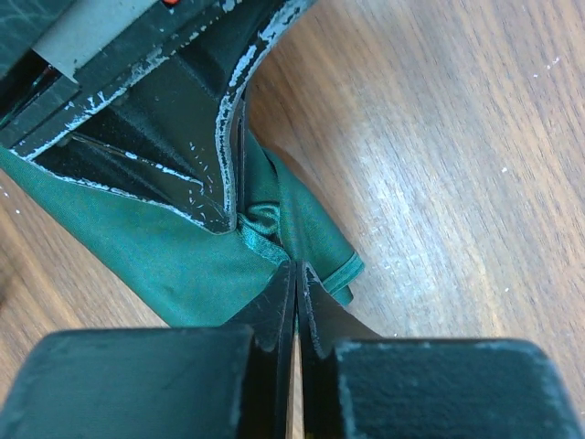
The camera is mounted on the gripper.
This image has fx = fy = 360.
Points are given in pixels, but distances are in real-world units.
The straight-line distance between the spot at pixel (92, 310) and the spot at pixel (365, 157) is 6.3 in.
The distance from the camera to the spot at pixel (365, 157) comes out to 6.6 in.
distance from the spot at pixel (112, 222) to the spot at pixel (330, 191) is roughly 4.0 in
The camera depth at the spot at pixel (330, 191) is 6.7 in.
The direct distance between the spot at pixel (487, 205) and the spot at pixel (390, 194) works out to 1.8 in.
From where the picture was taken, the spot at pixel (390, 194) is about 6.7 in away.
